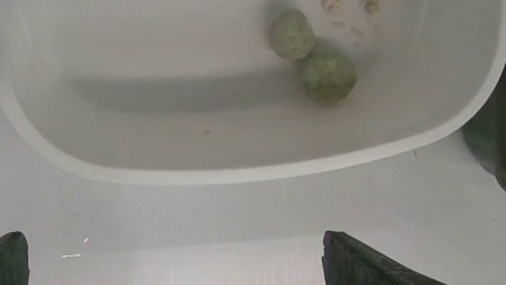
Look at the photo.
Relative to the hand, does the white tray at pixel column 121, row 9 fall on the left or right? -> That's left.
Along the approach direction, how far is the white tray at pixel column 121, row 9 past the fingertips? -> Still 0.194 metres.
